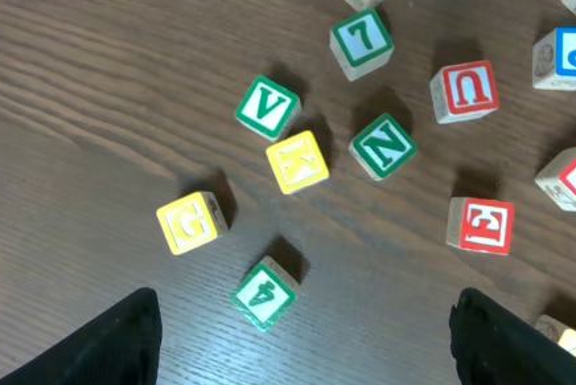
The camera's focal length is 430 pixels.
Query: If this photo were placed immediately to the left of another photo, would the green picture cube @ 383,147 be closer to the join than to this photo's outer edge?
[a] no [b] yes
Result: b
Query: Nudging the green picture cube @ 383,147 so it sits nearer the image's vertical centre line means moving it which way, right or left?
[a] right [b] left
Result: b
